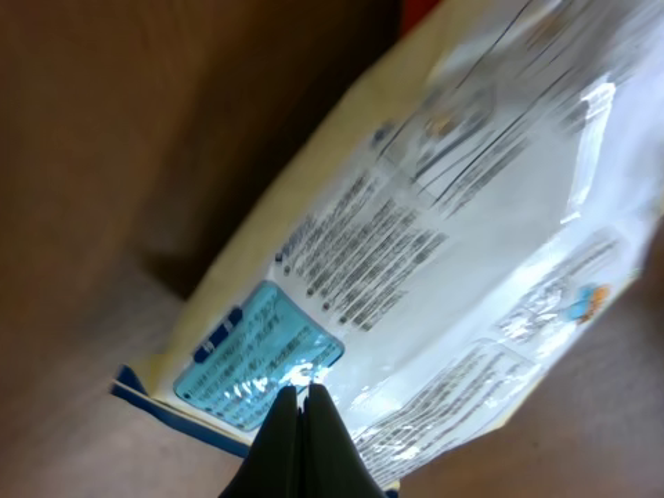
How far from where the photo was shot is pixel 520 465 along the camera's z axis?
28.0 cm

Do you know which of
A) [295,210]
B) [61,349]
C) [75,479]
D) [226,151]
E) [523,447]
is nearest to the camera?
[295,210]

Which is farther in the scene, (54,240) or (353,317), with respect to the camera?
(54,240)

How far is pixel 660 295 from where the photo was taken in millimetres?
229

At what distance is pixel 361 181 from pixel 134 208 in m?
0.094

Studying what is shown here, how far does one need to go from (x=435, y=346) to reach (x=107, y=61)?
140 mm

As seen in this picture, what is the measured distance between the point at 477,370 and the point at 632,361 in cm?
15.3

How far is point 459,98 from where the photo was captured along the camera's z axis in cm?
11.0

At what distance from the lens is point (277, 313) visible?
139 millimetres

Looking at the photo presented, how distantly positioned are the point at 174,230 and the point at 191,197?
16 millimetres

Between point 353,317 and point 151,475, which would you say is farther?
point 151,475

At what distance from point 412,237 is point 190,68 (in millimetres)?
93

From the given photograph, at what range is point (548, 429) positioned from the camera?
0.268 metres

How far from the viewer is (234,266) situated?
0.466 ft

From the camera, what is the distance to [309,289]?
0.135 metres

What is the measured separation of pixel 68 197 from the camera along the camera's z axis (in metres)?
0.160

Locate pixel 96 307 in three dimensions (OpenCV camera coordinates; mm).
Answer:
(-100, 25, 184)

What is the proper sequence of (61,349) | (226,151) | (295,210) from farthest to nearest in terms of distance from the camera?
(61,349)
(226,151)
(295,210)

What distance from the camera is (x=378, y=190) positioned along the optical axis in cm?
12.1

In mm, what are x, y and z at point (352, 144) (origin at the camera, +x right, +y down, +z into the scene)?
(5, -28, 119)

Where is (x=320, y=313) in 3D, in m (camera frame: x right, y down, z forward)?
(-0.004, 0.020, 0.137)

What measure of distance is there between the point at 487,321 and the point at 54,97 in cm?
15.8

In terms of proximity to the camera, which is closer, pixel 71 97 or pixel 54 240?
pixel 71 97
